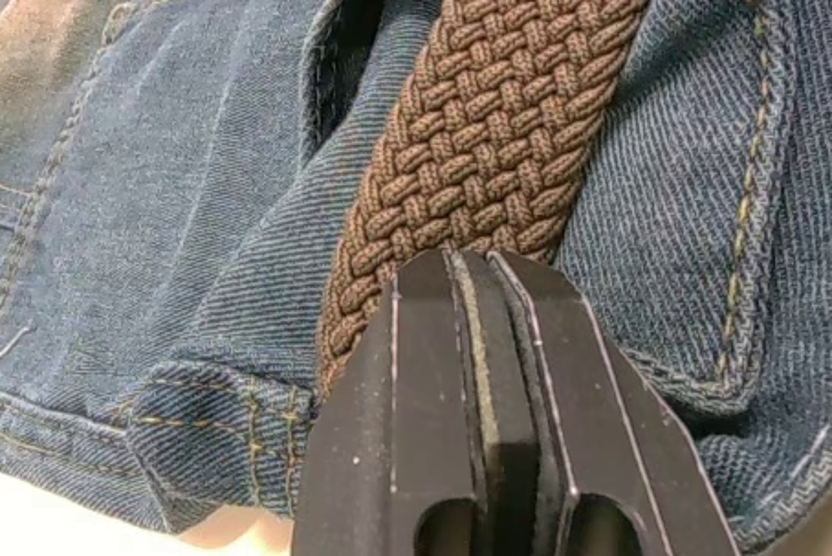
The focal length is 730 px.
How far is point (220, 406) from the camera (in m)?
0.10
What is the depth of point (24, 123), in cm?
25.2
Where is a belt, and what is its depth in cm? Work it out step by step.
Location: (497, 94)
Edge pixels: (414, 67), (594, 140)
Size in pixels = sqrt((594 - 414)**2 + (140 - 67)**2) = 194 px
Physical size ~ 2.6 cm
Depth = focal length * physical size / size in pixels = 730 * 2.6 / 194 = 9.8 cm
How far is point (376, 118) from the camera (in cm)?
10.5
